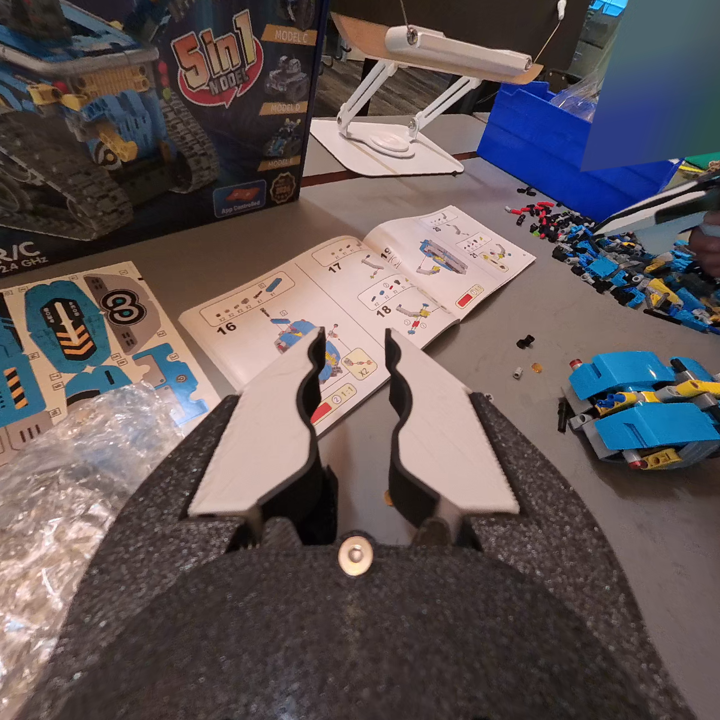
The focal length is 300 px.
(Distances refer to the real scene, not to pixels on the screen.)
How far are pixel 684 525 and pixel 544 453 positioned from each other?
100 millimetres

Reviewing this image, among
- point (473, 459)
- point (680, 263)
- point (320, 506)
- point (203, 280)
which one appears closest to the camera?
point (473, 459)

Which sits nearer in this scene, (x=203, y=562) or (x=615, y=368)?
(x=203, y=562)

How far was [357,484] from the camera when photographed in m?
0.170

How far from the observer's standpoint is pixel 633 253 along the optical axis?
16.98 inches

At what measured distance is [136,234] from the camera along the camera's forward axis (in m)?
0.232

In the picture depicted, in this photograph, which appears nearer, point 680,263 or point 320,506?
point 320,506

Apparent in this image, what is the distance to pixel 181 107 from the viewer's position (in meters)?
0.194

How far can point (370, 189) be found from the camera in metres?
0.382

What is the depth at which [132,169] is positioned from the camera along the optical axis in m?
0.200

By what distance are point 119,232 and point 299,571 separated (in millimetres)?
273

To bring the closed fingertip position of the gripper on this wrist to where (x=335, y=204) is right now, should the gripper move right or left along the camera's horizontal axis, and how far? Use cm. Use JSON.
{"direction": "left", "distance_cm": 2.7}

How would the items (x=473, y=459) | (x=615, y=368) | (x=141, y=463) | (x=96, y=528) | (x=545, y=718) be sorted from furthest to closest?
(x=615, y=368) → (x=141, y=463) → (x=96, y=528) → (x=473, y=459) → (x=545, y=718)

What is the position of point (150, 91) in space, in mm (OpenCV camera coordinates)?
(-124, -158, 178)

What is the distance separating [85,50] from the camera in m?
0.150

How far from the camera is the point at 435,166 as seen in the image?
18.45 inches

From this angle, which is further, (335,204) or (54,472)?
(335,204)

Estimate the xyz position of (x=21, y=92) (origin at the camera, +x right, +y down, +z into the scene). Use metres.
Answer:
(-0.163, -0.129, 0.146)

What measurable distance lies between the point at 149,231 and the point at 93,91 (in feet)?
0.296

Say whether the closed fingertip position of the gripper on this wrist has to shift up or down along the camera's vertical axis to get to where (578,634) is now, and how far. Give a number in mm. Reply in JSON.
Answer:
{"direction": "down", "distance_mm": 54}

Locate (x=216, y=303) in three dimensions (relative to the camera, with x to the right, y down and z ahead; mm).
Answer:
(-103, -41, 217)

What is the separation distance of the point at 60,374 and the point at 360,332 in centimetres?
17.8

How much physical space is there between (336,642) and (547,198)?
0.644 m

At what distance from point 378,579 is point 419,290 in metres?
0.236

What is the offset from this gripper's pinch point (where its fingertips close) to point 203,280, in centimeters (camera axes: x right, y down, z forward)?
(-12.0, -4.6, 7.8)

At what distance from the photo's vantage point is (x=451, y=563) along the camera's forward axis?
51 mm

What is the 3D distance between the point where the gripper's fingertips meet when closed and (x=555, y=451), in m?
0.170
